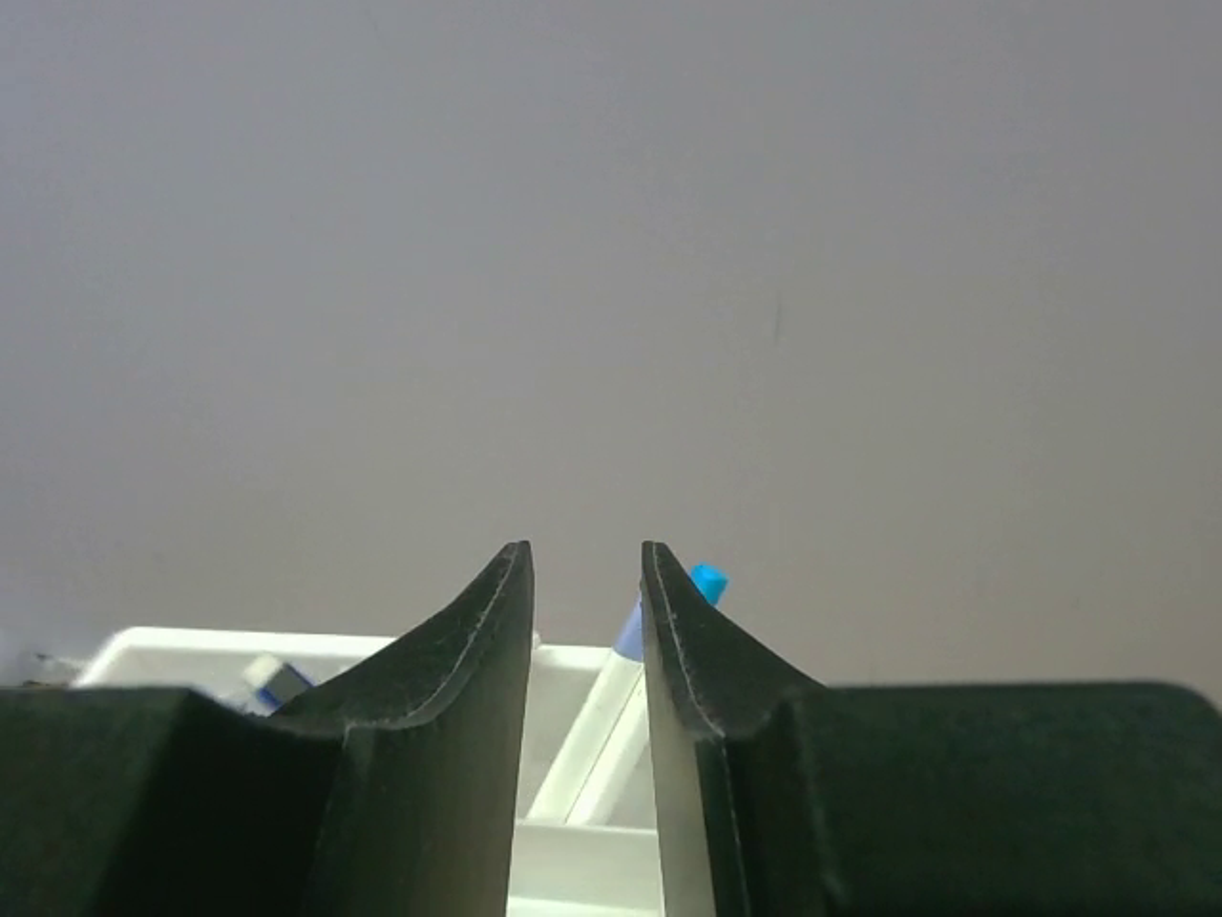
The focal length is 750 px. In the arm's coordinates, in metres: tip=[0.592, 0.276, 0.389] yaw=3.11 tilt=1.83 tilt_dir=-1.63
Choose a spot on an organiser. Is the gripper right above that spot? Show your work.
Organiser: pixel (191, 660)
Going straight down, the gripper lands at: (640, 884)
Gap right in the picture ~ -0.169 m
Gap up in the picture ~ 0.082 m
Picture right, in the arm's axes = (cos(yaw), sin(yaw)) = (cos(3.11), sin(3.11)) = (-1.000, 0.032)
Picture up, in the arm's axes = (-sin(yaw), cos(yaw)) = (-0.032, -1.000)
Move = gap right * picture right + gap up * picture up = -0.169 * (-1.000, 0.032) + 0.082 * (-0.032, -1.000) = (0.166, -0.087) m
New position = tip + move = (0.592, 0.276) + (0.166, -0.087) = (0.758, 0.189) m
Length of the move = sqrt(0.166**2 + (-0.087)**2) = 0.187 m
Lined up (within 0.02 m)? 0.187 >= 0.02, so no
